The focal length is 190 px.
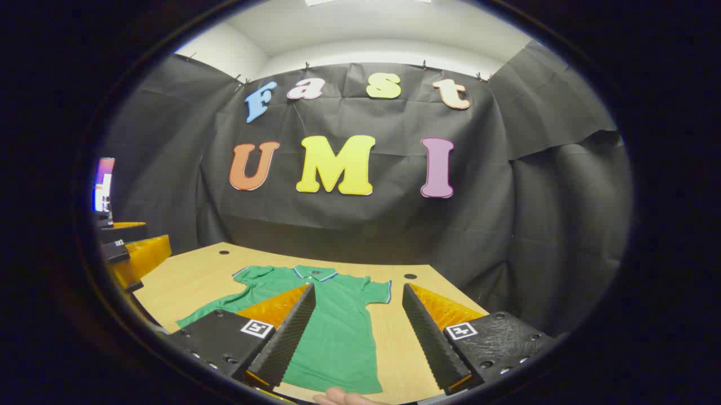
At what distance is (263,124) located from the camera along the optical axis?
826mm

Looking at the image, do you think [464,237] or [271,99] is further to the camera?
[271,99]

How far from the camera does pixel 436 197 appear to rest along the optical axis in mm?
741

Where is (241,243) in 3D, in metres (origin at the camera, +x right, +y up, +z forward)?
(-0.650, -0.223, 0.793)

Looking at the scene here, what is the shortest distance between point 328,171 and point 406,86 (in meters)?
0.758

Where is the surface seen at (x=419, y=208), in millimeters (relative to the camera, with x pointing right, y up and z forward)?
(250, -4, 754)

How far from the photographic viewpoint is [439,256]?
2.513 feet

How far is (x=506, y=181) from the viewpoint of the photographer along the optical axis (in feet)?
2.166

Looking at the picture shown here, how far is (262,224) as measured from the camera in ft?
2.574

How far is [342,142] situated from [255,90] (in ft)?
3.004

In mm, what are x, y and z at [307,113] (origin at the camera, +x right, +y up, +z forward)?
(-300, 587, 824)

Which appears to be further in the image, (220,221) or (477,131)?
(220,221)

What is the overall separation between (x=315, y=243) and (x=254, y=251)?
339 millimetres

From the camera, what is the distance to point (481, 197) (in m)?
0.702

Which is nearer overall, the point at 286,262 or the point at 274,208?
the point at 286,262

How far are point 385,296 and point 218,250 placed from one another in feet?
2.698

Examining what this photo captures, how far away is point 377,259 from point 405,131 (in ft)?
2.305

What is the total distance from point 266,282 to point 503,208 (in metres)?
1.036

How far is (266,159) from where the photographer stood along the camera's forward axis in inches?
31.83

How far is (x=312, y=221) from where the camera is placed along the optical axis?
2.568ft

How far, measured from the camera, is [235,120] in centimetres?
81.7
